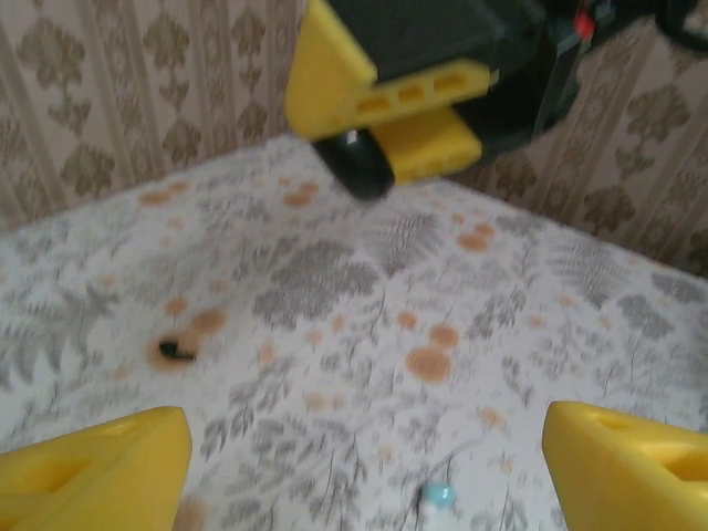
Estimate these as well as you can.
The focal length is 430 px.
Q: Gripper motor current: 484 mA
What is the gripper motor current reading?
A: The gripper motor current is 484 mA.
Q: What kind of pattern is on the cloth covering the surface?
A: The cloth has a printed pattern of leaves and plants with scattered round spots.
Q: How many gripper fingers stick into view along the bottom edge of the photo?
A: Two
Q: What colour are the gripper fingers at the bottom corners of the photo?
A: Yellow
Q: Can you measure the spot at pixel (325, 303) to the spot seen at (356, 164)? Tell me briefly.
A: Around 296 millimeters, point to point.
